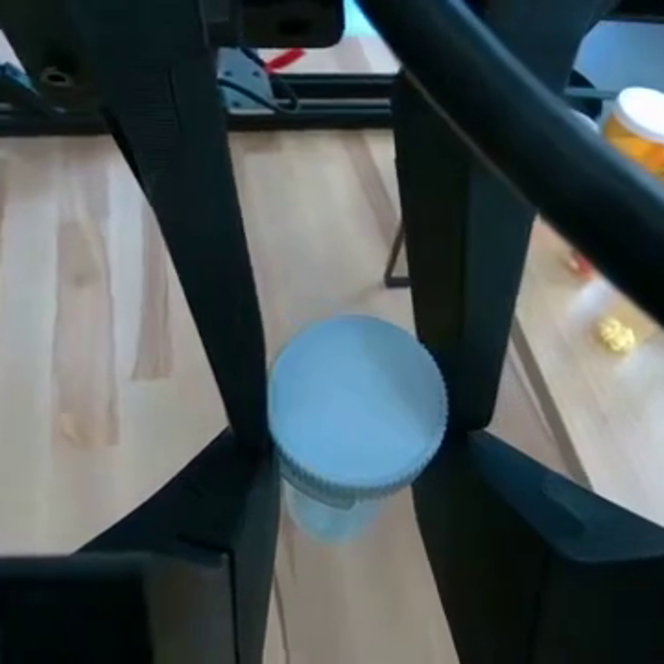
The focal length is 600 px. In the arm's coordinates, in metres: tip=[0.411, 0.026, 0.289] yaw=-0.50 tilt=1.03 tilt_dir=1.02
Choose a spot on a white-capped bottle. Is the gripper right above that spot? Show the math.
White-capped bottle: at (356, 415)
Where the gripper would land: (359, 428)
Offset right in the picture ≈ -0.004 m
Offset up in the picture ≈ -0.011 m, after correcting for the viewing angle (in raw pixels, the point is above the landing spot)
Picture right, in the arm's axes = (cos(yaw), sin(yaw)) = (cos(-0.50), sin(-0.50)) = (0.878, -0.479)
Picture up, in the arm's axes = (-sin(yaw), cos(yaw)) = (0.479, 0.878)
Move = offset right * picture right + offset up * picture up = -0.004 * (0.878, -0.479) + (-0.011) * (0.479, 0.878) = (-0.009, -0.008) m
Goal = tip + move = (0.411, 0.026) + (-0.009, -0.008) = (0.402, 0.018) m
Distance to move = sqrt((-0.009)^2 + (-0.008)^2) = 0.012 m
Lined up (within 0.02 m)? 0.012 < 0.02, so yes
